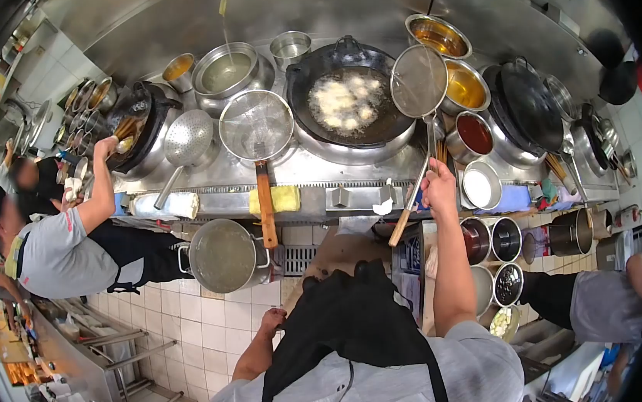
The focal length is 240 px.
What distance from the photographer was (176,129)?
2.811 feet

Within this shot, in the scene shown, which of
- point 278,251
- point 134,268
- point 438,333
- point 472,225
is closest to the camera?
point 438,333

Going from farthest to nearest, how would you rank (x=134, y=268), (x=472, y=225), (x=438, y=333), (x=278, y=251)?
1. (x=278, y=251)
2. (x=134, y=268)
3. (x=472, y=225)
4. (x=438, y=333)

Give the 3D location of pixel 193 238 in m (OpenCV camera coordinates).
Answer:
(-0.546, 0.162, 0.912)

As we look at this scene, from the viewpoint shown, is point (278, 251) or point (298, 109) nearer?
point (298, 109)

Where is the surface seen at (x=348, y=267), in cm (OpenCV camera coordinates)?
(16.7, 39.8, 138.8)

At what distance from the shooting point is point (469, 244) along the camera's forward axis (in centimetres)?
73.2

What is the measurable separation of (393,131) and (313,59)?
411mm

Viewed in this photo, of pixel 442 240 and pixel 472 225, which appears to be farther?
pixel 472 225

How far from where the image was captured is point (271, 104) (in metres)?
0.843

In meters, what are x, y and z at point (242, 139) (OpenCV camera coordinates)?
(-0.302, -0.239, 0.864)

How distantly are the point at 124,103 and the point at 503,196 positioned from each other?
71.81 inches

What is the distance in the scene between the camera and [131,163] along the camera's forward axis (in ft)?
2.662

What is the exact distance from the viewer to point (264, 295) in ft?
4.624

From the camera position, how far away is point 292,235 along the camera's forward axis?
147.6 cm

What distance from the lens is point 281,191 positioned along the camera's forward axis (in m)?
0.747

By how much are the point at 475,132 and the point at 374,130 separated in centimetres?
37.5

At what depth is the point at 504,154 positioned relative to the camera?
78.1 centimetres

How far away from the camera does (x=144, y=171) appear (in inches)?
35.69

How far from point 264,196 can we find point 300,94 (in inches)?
14.43

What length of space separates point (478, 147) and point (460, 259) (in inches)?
18.55

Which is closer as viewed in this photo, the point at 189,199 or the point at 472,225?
the point at 472,225

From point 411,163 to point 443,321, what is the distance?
0.608 metres
